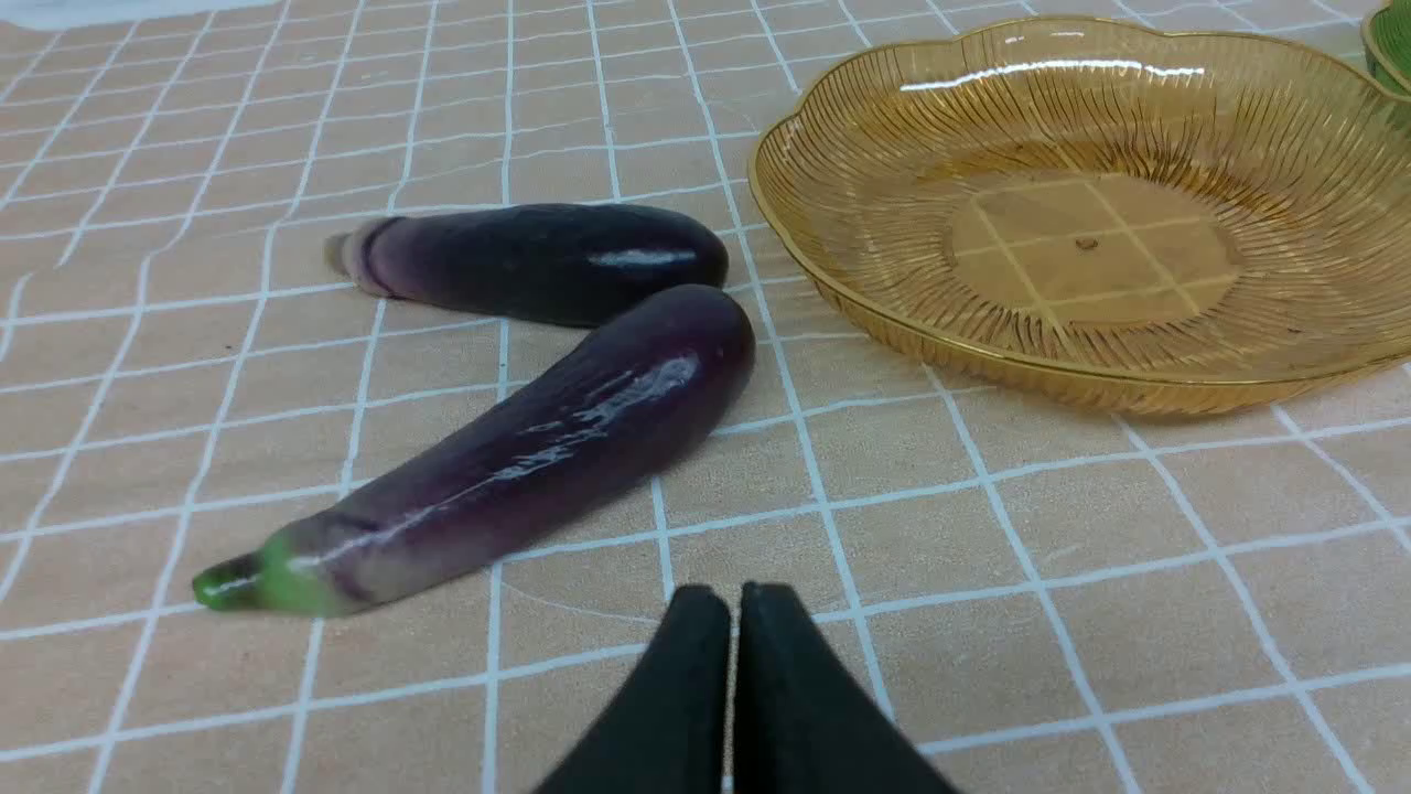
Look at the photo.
Query: how wide would u say the darker eggplant located at (541, 263) is
Result: Maybe 0.04m.
Query: From the camera's point of view, is the darker eggplant located at (541, 263) or the amber plate located at (1080, 196) farther away?
Result: The amber plate is the more distant one.
